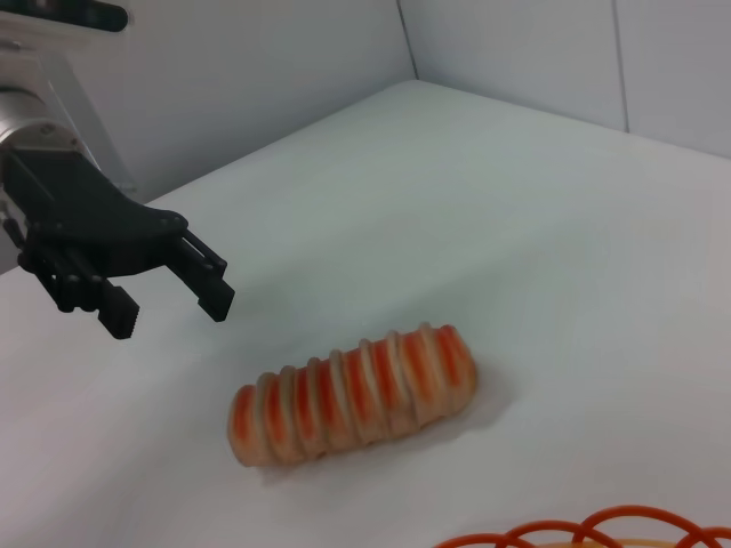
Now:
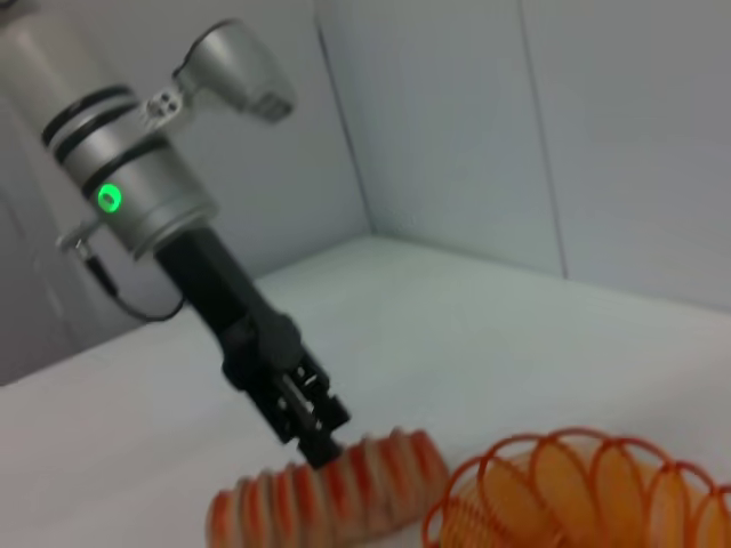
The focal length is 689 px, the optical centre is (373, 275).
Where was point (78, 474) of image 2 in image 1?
[116, 349]
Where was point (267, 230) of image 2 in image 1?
[302, 80]
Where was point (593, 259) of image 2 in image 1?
[660, 116]
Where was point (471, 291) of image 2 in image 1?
[519, 152]
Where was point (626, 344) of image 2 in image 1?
[689, 220]
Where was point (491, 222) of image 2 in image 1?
[547, 69]
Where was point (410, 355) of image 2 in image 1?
[448, 229]
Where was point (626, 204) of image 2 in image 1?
[704, 53]
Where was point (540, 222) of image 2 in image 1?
[602, 71]
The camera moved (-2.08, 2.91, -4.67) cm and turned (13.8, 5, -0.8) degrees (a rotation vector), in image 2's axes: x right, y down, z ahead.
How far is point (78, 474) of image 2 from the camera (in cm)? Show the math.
Same point in image 1: (116, 349)
Lens distortion: small
Corrected for the turn = (116, 349) rotated by (-13.8, -5, 0.8) degrees = (25, 527)
Parallax in x = 25 - 78 = -53 px
Pixels from centre = 25 - 373 = -348 px
Depth = (focal length × move right - pixels from centre × move ahead) / parallax = (689 × (-2.08) - (-348) × (-4.67)) / (-53) = (-1433.12 - 1625.16) / (-53) = -3058.28 / (-53) = 57.7 cm
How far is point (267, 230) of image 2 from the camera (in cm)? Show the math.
Same point in image 1: (302, 80)
Lens distortion: small
Corrected for the turn = (302, 80) rotated by (-13.8, -5, 0.8) degrees = (246, 248)
Parallax in x = 246 - 267 = -21 px
Pixels from centre = 246 - 373 = -127 px
Depth = (focal length × move right - pixels from centre × move ahead) / parallax = (689 × (-2.08) - (-127) × (-4.67)) / (-21) = (-1433.12 - 593.09) / (-21) = -2026.21 / (-21) = 96.5 cm
